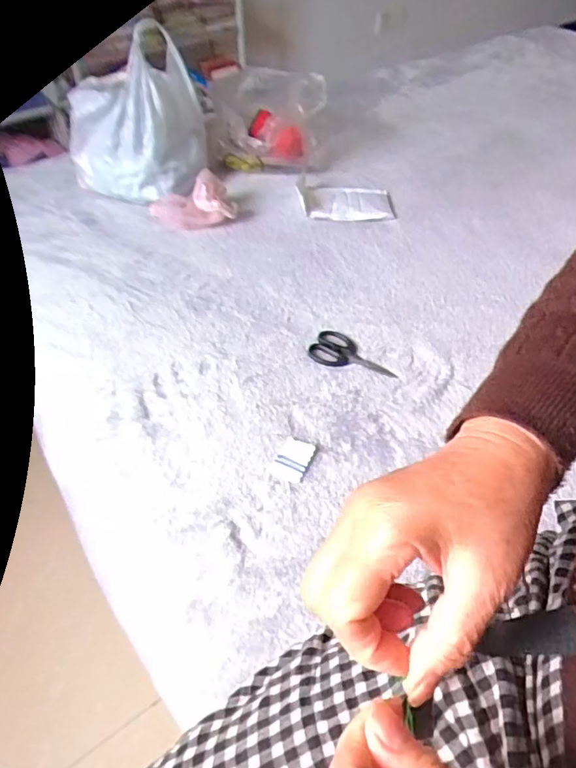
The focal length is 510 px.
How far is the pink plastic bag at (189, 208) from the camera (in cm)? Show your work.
Edges: (162, 222), (222, 183)
True span ≈ 12.3 cm
Span in the image = √((222 − 162)² + (222 − 183)²) = 72 px
Depth = focal length × true span ÷ span in the image = 510 × 12.3 ÷ 72 = 87.1 cm
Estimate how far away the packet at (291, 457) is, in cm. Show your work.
Edges: (303, 441), (282, 480)
True span ≈ 4.7 cm
Span in the image = √((303 − 282)² + (480 − 441)²) = 44 px
Depth = focal length × true span ÷ span in the image = 510 × 4.7 ÷ 44 = 54.5 cm
